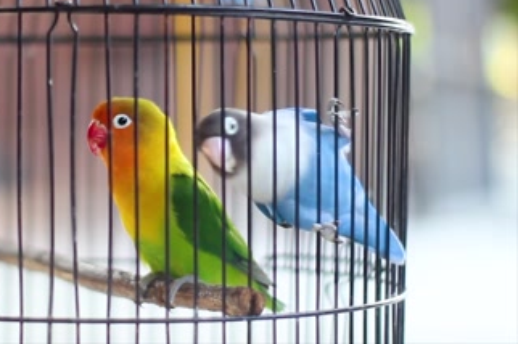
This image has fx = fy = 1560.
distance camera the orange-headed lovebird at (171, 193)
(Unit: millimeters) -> 864 mm
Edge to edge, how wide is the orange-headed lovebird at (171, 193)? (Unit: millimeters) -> 50 mm
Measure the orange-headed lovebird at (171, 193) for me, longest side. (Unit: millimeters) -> 149 mm
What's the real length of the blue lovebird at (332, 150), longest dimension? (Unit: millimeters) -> 131 mm
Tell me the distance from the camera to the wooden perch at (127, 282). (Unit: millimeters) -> 900 mm
